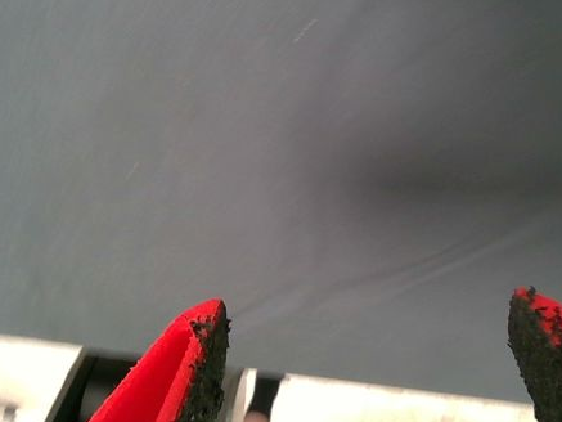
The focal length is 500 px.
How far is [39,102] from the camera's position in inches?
6.86

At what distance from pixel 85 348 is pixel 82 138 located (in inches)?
4.74

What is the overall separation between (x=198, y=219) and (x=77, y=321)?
0.092 meters

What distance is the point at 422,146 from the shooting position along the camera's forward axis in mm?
163

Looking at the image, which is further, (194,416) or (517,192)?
(517,192)

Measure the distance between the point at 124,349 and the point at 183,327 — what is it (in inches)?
7.23

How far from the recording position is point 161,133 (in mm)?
174

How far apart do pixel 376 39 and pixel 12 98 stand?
4.92 inches

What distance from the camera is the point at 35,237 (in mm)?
214

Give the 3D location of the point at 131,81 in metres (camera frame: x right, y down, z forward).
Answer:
(-0.049, -0.043, 0.164)

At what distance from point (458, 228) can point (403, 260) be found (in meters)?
0.026

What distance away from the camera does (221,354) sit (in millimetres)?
89

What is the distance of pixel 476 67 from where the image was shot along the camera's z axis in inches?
5.67

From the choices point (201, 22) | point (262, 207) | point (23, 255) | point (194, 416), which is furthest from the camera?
point (23, 255)

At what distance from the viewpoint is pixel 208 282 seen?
0.216m

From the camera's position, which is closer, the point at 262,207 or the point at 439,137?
the point at 439,137

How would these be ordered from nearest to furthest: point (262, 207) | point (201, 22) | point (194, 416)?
1. point (194, 416)
2. point (201, 22)
3. point (262, 207)

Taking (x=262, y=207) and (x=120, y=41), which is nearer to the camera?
(x=120, y=41)

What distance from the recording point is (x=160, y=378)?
0.073m

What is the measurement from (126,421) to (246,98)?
11.5 cm

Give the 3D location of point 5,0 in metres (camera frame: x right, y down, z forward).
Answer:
(-0.084, -0.064, 0.154)

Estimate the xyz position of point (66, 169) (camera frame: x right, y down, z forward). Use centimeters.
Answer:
(-7.9, -1.6, 19.0)

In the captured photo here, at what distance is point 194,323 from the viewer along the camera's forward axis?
8.4 cm
